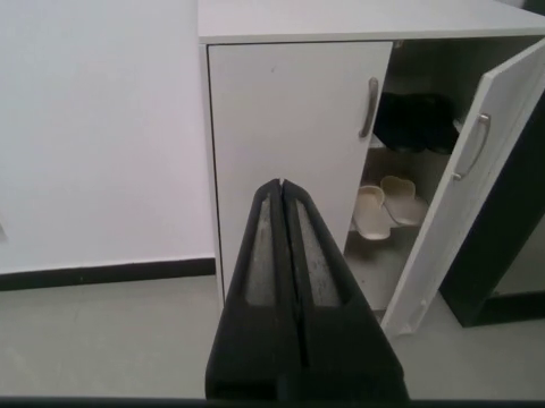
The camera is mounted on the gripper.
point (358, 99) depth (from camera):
548 mm.
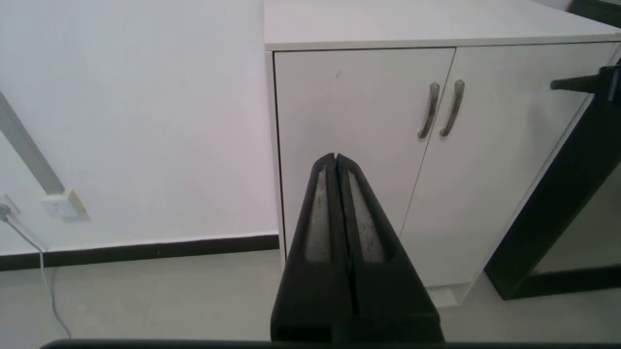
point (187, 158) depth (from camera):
817 mm.
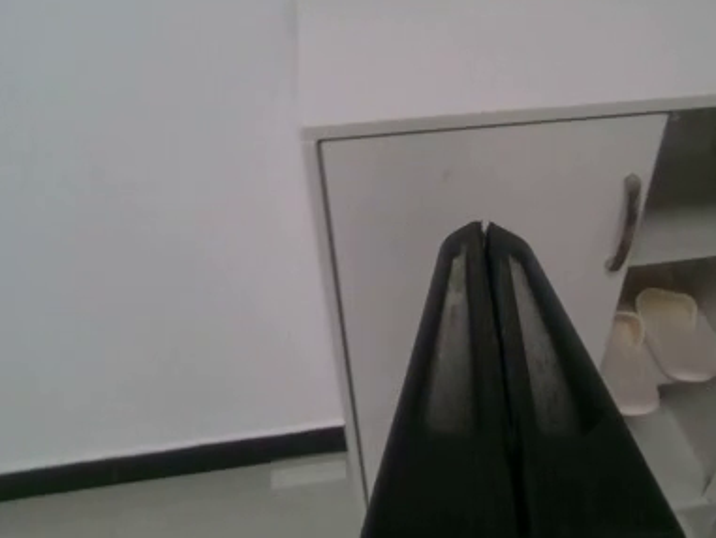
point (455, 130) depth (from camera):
399 mm.
